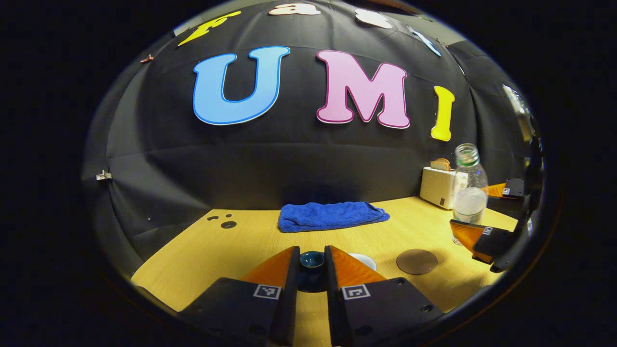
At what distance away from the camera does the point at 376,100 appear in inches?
16.65

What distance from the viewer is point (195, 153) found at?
0.417 meters

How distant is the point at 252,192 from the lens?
0.523 m

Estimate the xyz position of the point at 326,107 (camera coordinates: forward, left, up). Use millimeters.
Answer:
(423, -52, 238)

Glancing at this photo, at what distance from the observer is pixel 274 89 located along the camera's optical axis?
14.88 inches

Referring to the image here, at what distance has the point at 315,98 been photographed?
0.410 metres

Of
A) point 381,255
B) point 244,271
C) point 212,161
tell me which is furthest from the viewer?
point 212,161

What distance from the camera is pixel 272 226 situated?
45.3 cm

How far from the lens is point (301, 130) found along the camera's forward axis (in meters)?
0.447

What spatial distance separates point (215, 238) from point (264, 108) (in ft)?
1.466

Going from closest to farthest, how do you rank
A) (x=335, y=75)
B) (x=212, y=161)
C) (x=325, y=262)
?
(x=325, y=262), (x=335, y=75), (x=212, y=161)

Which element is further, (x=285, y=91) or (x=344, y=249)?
(x=285, y=91)

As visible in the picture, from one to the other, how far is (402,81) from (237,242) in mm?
817

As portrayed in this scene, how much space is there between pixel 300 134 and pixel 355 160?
20.9 cm

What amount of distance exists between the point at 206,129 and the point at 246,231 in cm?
38.3

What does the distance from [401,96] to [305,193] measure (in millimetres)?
549

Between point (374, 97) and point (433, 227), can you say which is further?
point (374, 97)

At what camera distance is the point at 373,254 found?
28.5 centimetres

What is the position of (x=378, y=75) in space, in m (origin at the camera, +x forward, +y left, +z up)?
(0.386, -0.243, 0.402)

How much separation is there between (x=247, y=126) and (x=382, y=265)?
1.755 feet

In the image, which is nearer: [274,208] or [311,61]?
[311,61]

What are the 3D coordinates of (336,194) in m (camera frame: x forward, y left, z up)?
(0.551, -0.099, -0.075)

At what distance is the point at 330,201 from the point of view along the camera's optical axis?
22.09 inches
